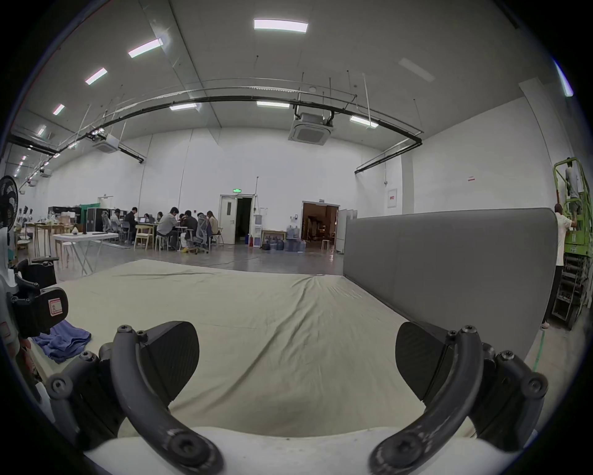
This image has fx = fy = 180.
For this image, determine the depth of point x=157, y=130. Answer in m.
Roughly 5.75 meters.
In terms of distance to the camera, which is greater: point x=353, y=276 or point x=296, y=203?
Probably point x=296, y=203.
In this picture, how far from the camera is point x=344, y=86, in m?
Close to 3.82 meters.
